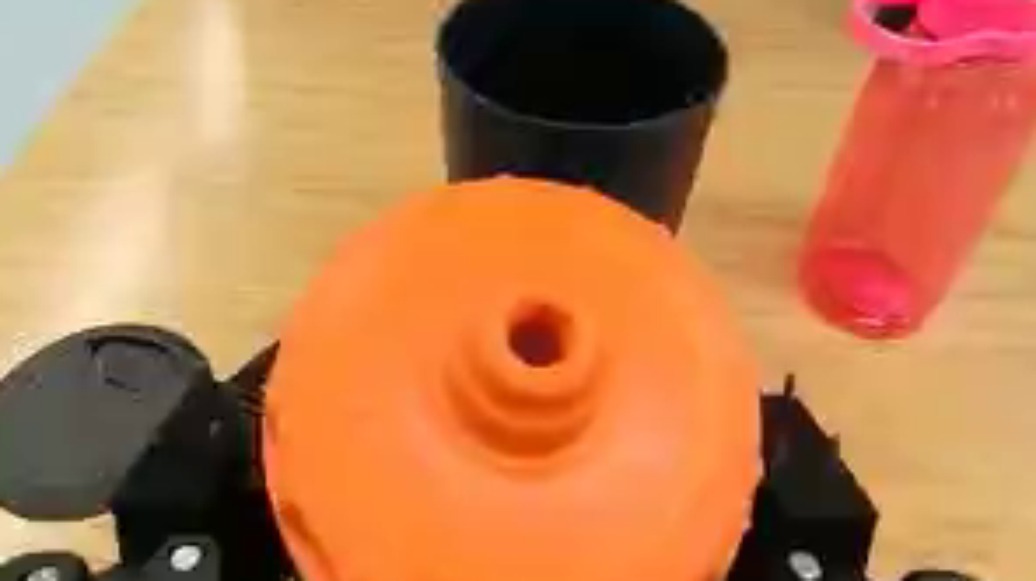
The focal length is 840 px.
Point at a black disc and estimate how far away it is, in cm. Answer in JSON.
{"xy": [85, 407], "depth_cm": 34.2}
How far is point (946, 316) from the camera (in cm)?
40.1
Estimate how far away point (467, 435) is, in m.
0.105
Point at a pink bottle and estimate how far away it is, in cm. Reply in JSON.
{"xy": [946, 110], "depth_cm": 30.8}
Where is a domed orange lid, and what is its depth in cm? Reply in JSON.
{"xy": [512, 390], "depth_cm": 10.2}
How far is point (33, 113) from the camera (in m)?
1.653
